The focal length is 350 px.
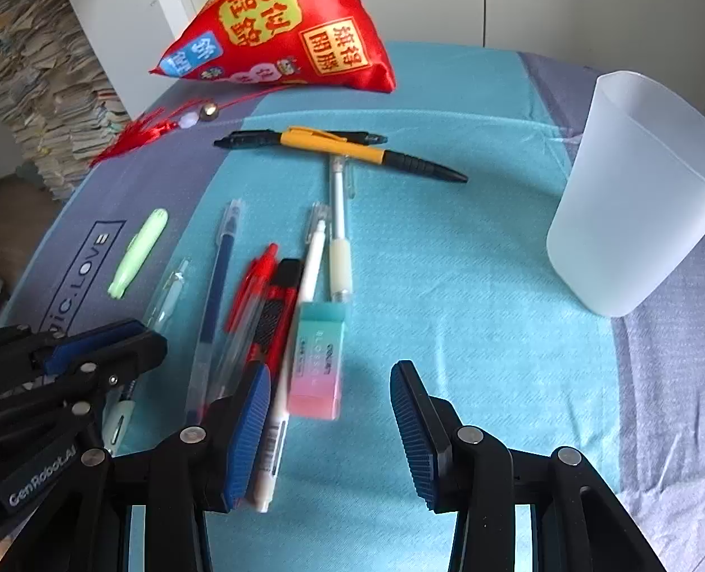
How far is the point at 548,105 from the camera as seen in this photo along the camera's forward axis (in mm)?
234

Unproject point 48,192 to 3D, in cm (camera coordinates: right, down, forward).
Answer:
(-159.8, -49.4, 125.3)

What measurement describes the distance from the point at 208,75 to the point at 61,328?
0.241 meters

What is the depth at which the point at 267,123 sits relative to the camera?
0.249 metres

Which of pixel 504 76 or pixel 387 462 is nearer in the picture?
pixel 387 462

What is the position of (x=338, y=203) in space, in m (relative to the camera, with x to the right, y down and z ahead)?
(-0.008, -0.046, 0.189)

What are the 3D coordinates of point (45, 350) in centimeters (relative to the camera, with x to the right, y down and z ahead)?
(-14.1, 3.1, 11.2)

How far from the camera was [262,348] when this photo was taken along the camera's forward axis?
14.9cm

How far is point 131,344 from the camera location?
132 millimetres

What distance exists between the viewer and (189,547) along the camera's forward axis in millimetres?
43

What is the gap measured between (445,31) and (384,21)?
0.104 metres

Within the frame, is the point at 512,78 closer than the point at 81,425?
No

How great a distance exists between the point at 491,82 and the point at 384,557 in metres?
0.347

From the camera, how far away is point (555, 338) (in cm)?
14.1

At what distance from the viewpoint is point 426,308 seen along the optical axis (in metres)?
0.157

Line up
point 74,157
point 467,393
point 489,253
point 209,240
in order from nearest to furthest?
point 467,393
point 489,253
point 209,240
point 74,157

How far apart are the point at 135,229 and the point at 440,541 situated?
257 mm

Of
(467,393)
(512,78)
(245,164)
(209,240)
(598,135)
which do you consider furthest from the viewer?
(512,78)

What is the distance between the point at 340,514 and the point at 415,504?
0.029 metres

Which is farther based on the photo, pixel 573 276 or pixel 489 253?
pixel 489 253

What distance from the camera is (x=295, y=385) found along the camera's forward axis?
0.437ft

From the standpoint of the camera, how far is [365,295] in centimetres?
16.5

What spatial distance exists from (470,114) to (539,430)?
0.715 feet
